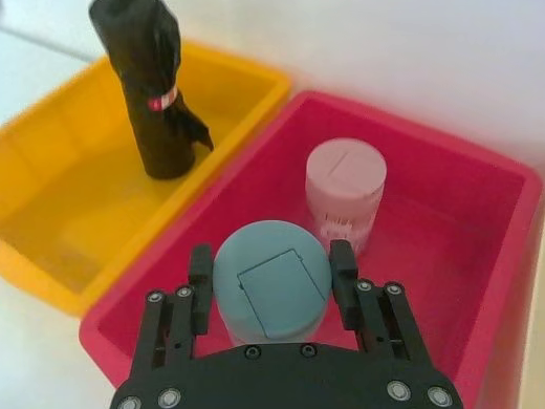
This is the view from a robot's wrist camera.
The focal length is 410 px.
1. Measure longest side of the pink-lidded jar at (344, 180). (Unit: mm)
72
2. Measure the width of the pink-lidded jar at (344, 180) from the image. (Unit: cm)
5
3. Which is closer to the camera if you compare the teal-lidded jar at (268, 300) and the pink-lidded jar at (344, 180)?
teal-lidded jar
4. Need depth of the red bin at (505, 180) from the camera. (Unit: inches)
11
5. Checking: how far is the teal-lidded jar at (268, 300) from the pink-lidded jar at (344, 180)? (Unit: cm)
12
